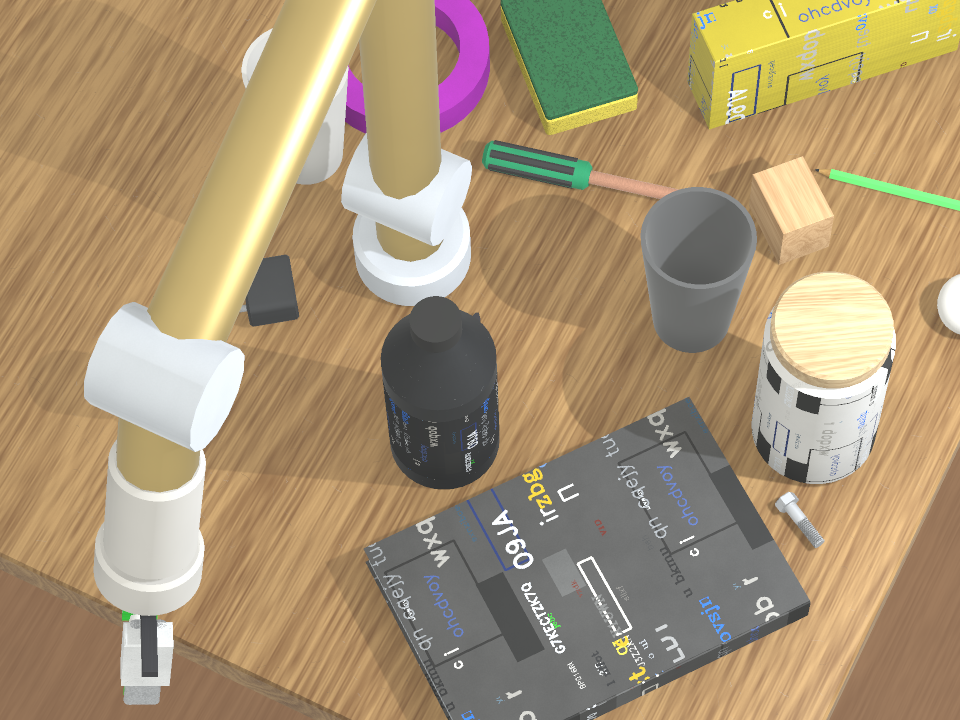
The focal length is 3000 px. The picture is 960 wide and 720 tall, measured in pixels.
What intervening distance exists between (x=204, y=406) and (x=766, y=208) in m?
0.525

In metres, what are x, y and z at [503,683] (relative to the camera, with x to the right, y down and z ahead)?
(0.014, 0.191, 1.775)

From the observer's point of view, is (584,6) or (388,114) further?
(584,6)

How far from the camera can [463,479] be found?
184.7cm

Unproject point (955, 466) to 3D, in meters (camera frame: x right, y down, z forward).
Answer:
(0.458, 0.102, 2.889)

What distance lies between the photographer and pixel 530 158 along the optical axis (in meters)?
1.936

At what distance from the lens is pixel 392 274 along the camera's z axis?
1883 mm

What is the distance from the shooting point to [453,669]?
5.838 ft

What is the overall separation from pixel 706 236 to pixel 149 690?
0.452m

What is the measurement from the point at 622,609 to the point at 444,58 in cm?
41.7

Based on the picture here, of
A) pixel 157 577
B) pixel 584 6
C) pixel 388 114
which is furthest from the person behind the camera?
pixel 584 6

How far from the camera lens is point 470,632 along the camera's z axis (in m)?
1.790

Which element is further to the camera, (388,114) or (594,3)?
(594,3)

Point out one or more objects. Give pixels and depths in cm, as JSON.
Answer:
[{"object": "screwdriver", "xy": [559, 170], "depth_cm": 193.2}, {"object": "block", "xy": [791, 210], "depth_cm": 189.0}]

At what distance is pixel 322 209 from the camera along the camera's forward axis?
1945 millimetres

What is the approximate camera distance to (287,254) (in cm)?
193.1

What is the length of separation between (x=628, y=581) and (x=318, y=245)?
0.312 m

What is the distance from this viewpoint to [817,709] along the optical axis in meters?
1.786
